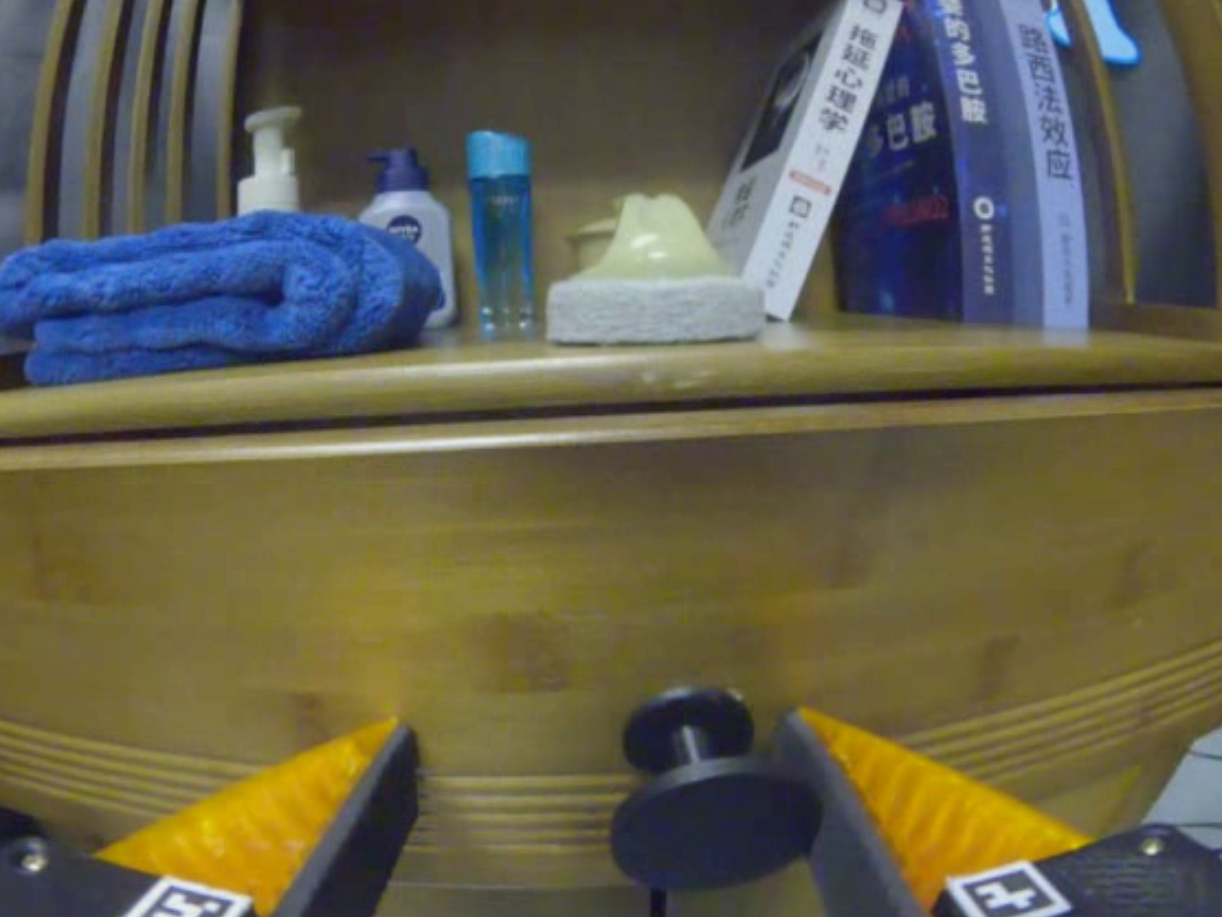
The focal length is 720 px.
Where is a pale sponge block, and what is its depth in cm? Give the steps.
Position in the image: (603, 306)
Edges: (545, 311), (763, 308)
Apparent span = √((763 - 545)² + (311 - 308)²) = 218 px
True span ≈ 6.8 cm
Depth = focal length · true span / apparent span = 720 · 6.8 / 218 = 22.5 cm
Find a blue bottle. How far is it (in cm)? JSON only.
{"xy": [495, 152], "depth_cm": 40.1}
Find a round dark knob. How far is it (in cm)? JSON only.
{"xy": [719, 819], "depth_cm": 11.6}
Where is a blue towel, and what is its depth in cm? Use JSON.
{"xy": [280, 284], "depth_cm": 22.5}
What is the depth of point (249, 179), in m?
0.411
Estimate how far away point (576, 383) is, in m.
0.175
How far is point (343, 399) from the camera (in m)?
0.172
